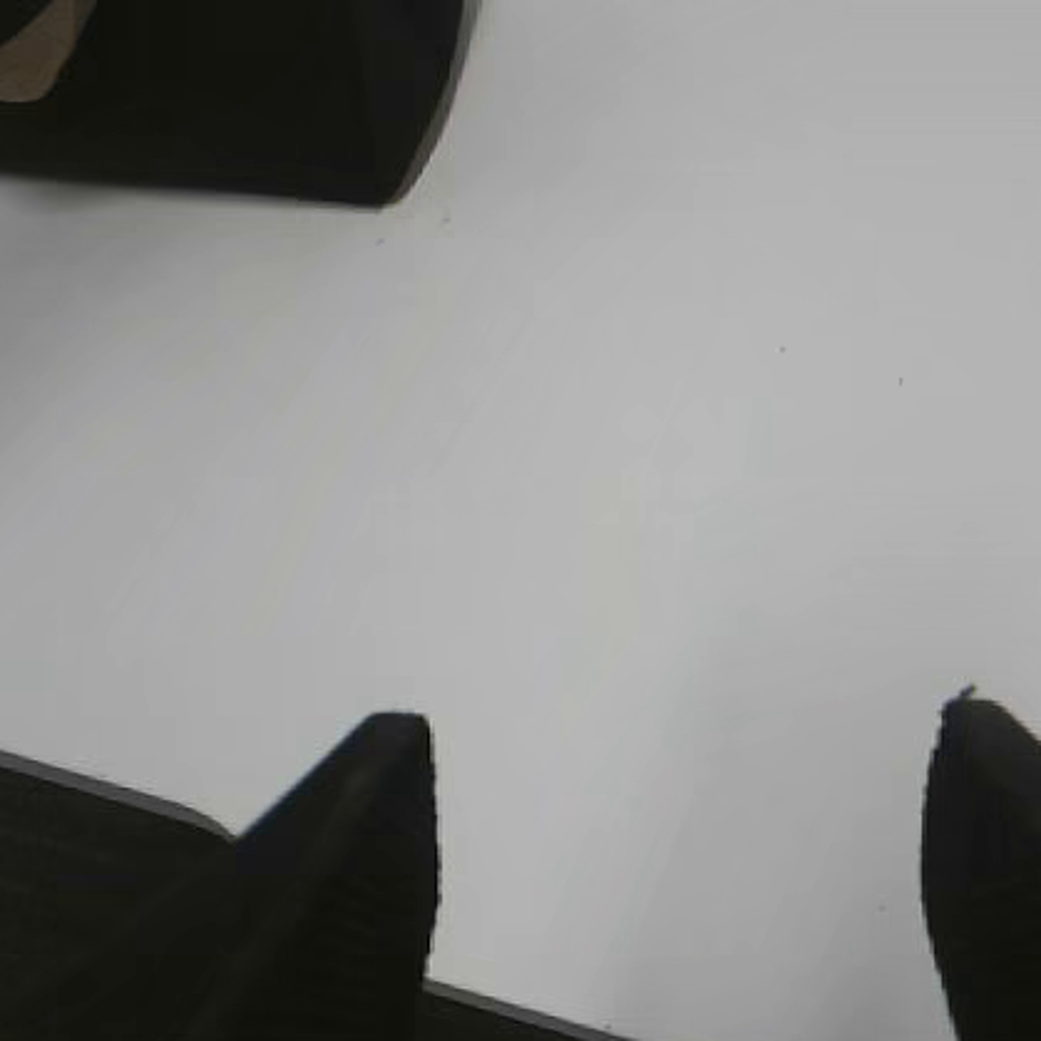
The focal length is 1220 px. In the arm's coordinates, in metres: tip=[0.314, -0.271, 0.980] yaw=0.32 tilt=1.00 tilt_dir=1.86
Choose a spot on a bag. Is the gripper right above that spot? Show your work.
Bag: pixel (272, 98)
Spot straight below the gripper: (649, 1020)
Error right in the picture ≈ -0.091 m
Error up in the picture ≈ 0.209 m
Picture right, in the arm's axes = (cos(yaw), sin(yaw)) = (cos(0.32), sin(0.32)) = (0.949, 0.315)
Picture up, in the arm's axes = (-sin(yaw), cos(yaw)) = (-0.315, 0.949)
Move = error right × picture right + error up × picture up = -0.091 × (0.949, 0.315) + 0.209 × (-0.315, 0.949) = (-0.152, 0.170) m
New position = tip + move = (0.314, -0.271) + (-0.152, 0.170) = (0.162, -0.101) m
Length of the move = √((-0.152)² + 0.170²) = 0.228 m
Lined up (within 0.02 m)? 0.228 ≥ 0.02, so no
